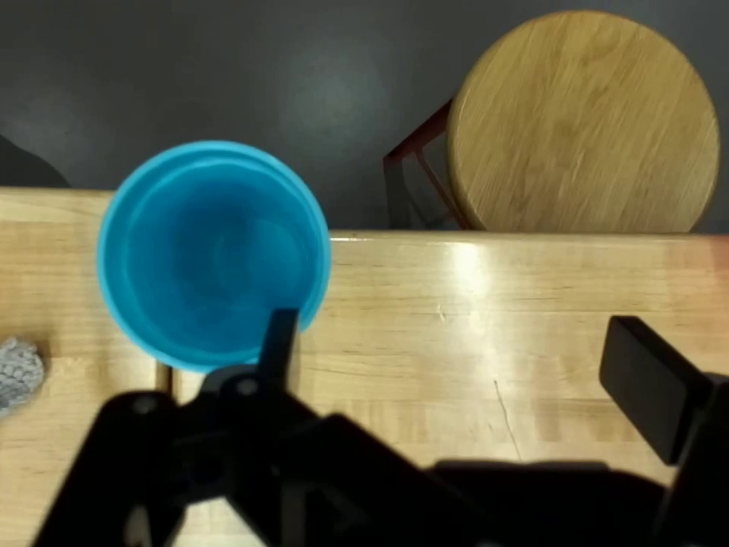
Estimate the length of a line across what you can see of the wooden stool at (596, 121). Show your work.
Physical span: about 39.9 cm
Endpoints: (427, 121), (716, 121)
Span in the image = 716 - 427 = 289 px
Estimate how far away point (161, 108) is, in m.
1.336
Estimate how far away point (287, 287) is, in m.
0.295
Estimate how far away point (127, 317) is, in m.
0.181
